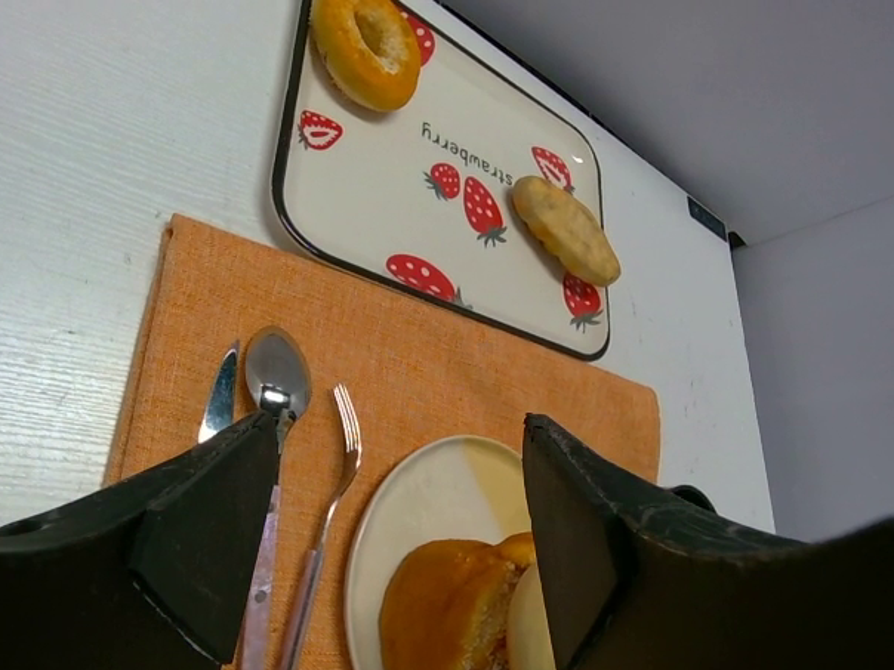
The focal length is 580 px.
Looking through the camera, the bread near 447,599 is about 12 inches away.
Looking through the camera, the plate near 456,488 is about 16 inches away.
Looking through the camera, the knife near 219,407 is about 13 inches away.
To bring the tool in line with the knife near 219,407, nudge it left.
